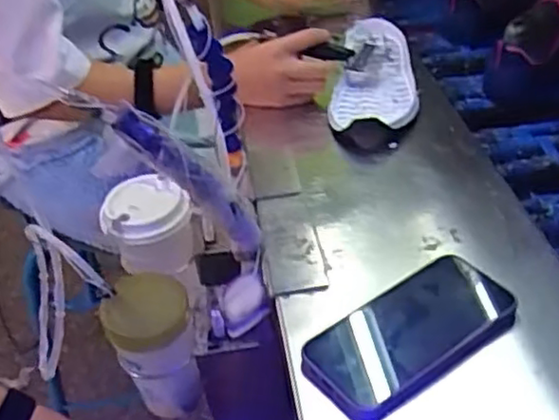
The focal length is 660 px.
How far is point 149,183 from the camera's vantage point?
71.1cm

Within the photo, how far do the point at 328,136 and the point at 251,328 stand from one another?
0.275m

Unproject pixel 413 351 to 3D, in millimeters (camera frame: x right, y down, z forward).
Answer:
(96, 100, 459)

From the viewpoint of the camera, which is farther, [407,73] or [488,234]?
[407,73]

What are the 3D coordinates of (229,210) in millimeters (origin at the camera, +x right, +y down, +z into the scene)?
(-42, 1, 567)

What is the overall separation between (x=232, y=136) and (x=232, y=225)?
132mm

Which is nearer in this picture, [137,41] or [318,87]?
[318,87]

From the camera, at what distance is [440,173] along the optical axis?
26.22 inches

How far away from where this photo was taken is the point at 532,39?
0.800 meters

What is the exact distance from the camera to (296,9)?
106.0 cm

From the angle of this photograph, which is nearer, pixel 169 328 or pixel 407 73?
pixel 169 328

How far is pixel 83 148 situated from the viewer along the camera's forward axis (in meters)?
0.925

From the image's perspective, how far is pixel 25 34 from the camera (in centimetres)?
75.2

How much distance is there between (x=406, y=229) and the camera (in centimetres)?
60.4

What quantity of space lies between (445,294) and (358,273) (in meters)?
0.081

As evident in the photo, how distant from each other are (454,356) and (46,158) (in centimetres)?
66.1

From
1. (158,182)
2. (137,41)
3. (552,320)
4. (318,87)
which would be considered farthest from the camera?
(137,41)

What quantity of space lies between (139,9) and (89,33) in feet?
0.288

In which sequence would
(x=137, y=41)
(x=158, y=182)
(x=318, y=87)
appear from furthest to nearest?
1. (x=137, y=41)
2. (x=318, y=87)
3. (x=158, y=182)

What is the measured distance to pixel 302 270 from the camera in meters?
0.559

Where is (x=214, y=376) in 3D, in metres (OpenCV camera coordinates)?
(-0.059, 0.153, 0.603)

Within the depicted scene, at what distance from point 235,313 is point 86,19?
1.631ft

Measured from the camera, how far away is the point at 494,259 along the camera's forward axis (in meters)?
0.544
